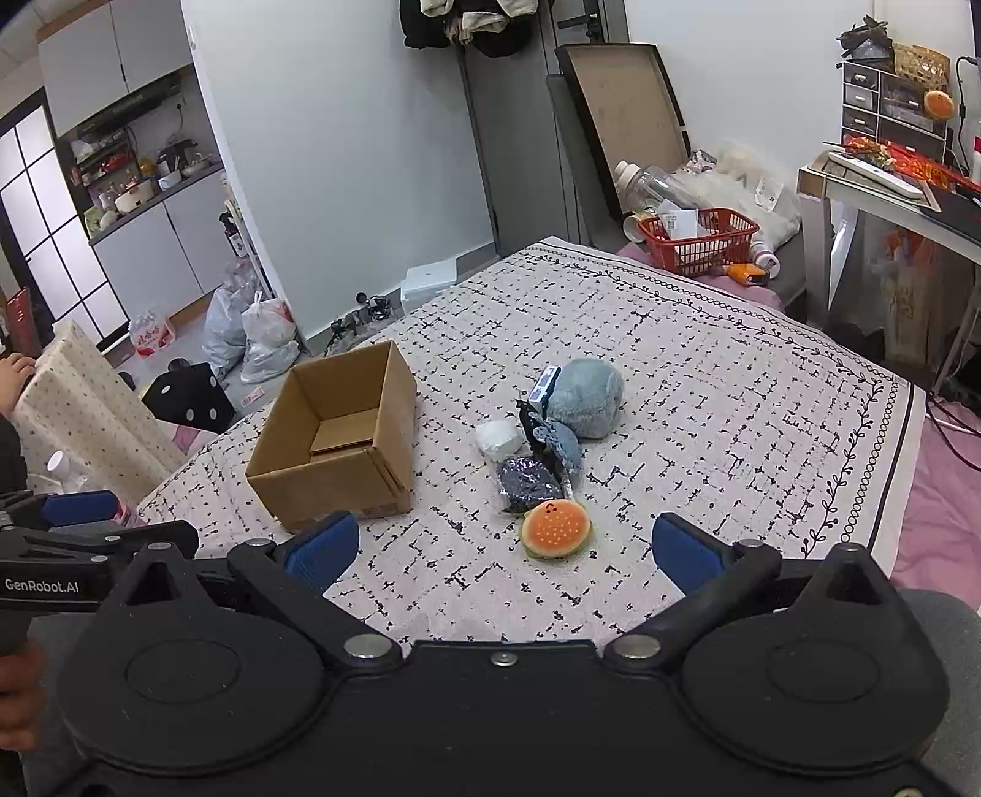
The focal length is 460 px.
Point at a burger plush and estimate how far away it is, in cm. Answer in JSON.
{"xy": [555, 528], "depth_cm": 37.6}
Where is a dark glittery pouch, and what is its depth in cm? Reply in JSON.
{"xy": [531, 482], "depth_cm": 42.5}
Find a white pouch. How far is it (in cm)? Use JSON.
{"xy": [500, 436], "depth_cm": 48.6}
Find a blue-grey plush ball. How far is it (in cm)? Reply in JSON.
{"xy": [586, 396], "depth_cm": 44.7}
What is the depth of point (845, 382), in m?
0.464
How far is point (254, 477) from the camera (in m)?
0.407
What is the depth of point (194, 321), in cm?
214.0
